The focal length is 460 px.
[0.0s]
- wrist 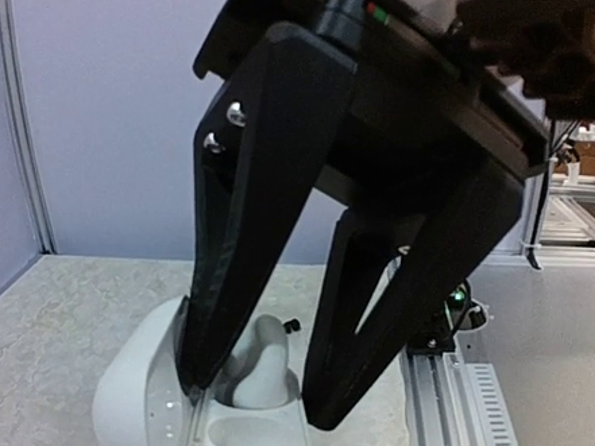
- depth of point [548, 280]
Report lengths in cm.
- Roughly 75.2cm.
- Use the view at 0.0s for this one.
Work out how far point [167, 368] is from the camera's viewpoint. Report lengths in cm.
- Roughly 8.1cm.
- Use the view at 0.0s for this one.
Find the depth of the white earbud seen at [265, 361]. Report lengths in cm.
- Roughly 9.9cm.
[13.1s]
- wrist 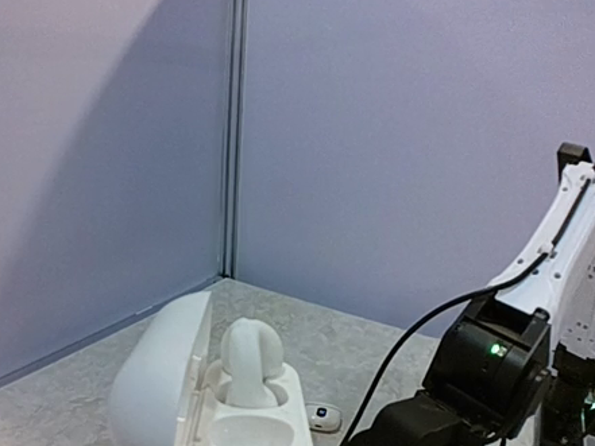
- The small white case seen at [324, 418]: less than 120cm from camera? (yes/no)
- Yes.
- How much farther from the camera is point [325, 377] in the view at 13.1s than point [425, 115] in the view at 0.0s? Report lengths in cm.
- 59.3cm.
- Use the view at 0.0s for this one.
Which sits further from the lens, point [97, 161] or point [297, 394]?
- Point [97, 161].
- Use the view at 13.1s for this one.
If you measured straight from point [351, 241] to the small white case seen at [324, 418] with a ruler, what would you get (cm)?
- Roughly 45.3cm.
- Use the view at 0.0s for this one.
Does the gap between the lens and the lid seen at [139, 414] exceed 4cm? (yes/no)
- Yes.
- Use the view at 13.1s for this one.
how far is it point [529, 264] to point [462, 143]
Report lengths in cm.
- Roughly 52.8cm.
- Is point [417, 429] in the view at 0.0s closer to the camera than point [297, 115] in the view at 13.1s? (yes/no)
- Yes.
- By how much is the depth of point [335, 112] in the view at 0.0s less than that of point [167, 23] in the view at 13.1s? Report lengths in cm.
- 70.0cm.
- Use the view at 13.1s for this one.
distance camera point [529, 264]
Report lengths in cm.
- Roughly 33.4cm.
